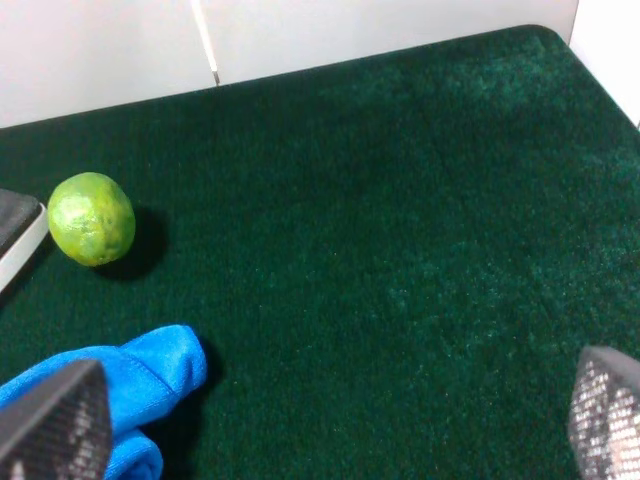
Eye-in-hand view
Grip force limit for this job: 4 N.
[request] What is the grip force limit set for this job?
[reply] The grip force limit is 4 N.
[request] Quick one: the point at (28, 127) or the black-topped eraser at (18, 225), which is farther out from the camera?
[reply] the point at (28, 127)
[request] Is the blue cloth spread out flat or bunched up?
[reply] The blue cloth is bunched up.
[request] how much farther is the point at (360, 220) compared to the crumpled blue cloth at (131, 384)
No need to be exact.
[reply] 0.10 metres behind.
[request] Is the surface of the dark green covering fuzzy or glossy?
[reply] Fuzzy
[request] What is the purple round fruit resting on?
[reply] The fruit is green, and it's on a dark green surface.
